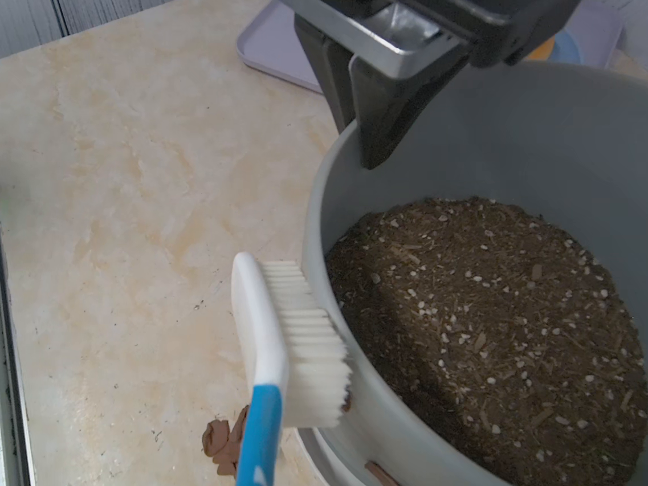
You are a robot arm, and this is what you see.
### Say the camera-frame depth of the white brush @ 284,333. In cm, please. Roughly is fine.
11 centimeters.

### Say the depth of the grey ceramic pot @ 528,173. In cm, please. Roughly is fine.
25 centimeters.

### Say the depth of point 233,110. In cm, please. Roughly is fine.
43 centimeters.

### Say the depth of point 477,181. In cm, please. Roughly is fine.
25 centimeters.

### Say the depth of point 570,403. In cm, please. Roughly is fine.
20 centimeters.

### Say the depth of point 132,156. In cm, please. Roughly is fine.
39 centimeters.

